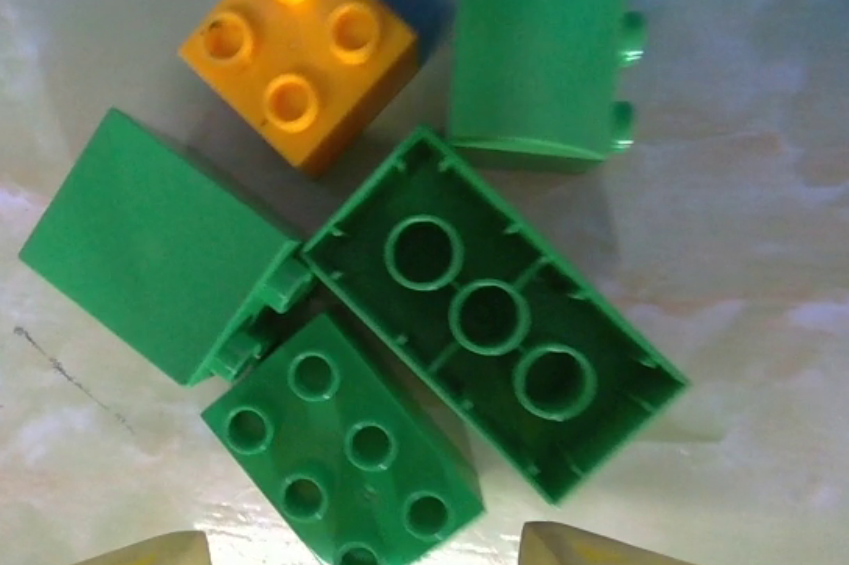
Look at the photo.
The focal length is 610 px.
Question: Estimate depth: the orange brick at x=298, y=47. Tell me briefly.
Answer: Roughly 0.107 m from the viewpoint.

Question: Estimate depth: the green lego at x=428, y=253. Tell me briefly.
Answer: Roughly 0.110 m from the viewpoint.

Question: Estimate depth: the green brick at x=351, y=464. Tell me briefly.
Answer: Roughly 0.112 m from the viewpoint.

